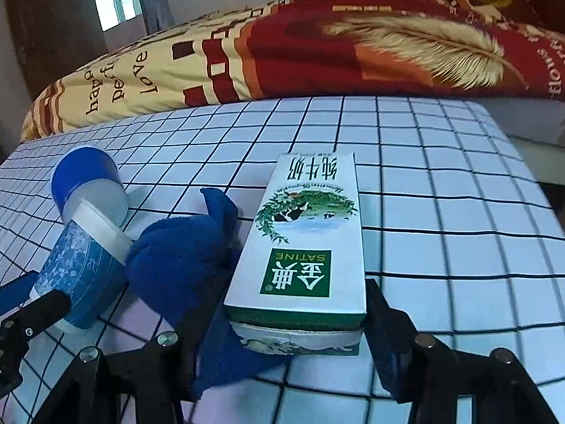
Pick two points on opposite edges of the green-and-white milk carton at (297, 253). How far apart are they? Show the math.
Real size ≈ 5.0 cm
Edges: (241, 254), (363, 252)
Apparent size = √((363 - 241)² + (254 - 252)²) = 122 px
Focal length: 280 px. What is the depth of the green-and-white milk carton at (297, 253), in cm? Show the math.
Distance from the camera = focal length × real size / apparent size = 280 × 5.0 / 122 = 11.5 cm
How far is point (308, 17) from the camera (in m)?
0.408
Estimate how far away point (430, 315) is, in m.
0.142
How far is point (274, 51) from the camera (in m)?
0.381
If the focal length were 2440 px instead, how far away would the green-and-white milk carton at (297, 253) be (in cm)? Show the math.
Distance from the camera = focal length × real size / apparent size = 2440 × 5.0 / 122 = 100.0 cm
